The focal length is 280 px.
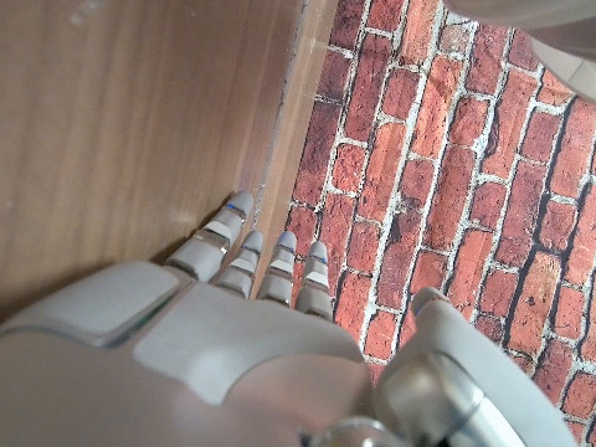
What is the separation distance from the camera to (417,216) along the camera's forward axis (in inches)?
20.35

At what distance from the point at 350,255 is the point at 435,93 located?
0.318 meters

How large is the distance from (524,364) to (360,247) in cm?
36.8

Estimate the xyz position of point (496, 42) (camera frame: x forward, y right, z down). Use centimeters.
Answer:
(47.6, 35.0, -29.3)

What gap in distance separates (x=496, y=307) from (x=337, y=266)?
0.307m

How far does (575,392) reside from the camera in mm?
474

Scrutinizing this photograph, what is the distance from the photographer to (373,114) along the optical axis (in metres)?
0.519

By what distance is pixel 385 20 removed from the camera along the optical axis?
50.8 cm

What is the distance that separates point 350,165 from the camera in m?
0.533

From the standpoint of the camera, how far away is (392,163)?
0.520 meters

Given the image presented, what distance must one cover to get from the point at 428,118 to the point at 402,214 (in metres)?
0.170

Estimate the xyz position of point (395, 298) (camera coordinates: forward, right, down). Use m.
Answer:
(0.526, 0.193, 0.137)

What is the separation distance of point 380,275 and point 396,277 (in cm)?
3.2

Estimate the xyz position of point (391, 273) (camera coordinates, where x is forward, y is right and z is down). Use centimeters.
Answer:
(52.7, 18.5, 9.2)

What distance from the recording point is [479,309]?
19.71 inches

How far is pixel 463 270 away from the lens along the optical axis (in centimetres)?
50.6

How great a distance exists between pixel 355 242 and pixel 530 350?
1.237ft

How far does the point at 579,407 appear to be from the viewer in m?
0.474
